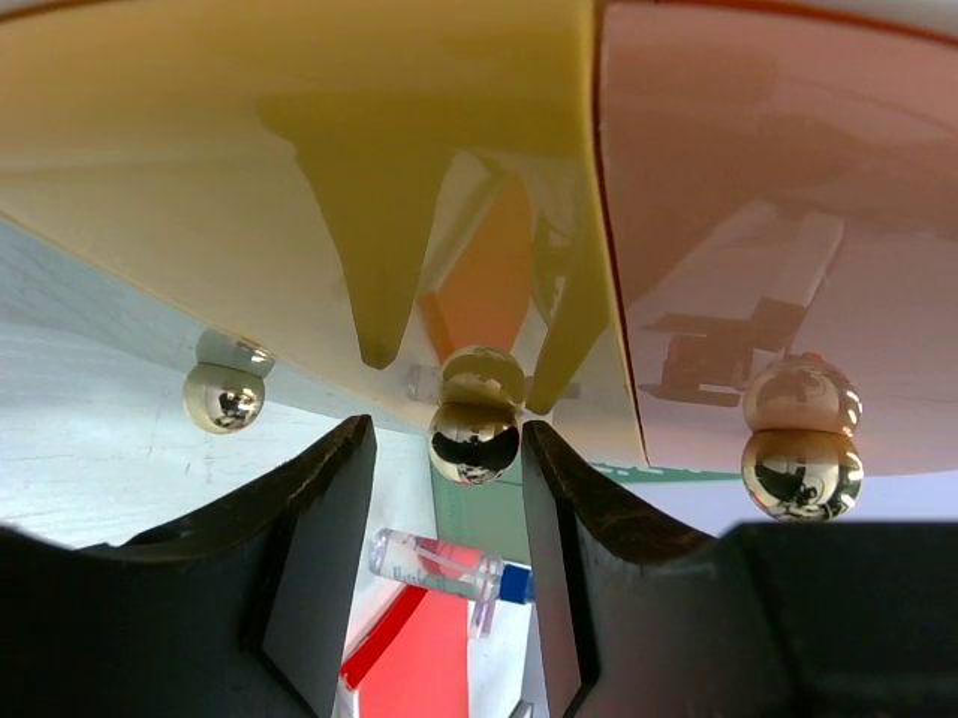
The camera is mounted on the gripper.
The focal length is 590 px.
Locate a gold knob with one point. If it isn't there, say 'unknown'.
(475, 442)

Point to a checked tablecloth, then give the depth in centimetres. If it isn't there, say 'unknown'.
unknown

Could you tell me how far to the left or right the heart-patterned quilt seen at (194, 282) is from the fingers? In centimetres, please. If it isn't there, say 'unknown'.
unknown

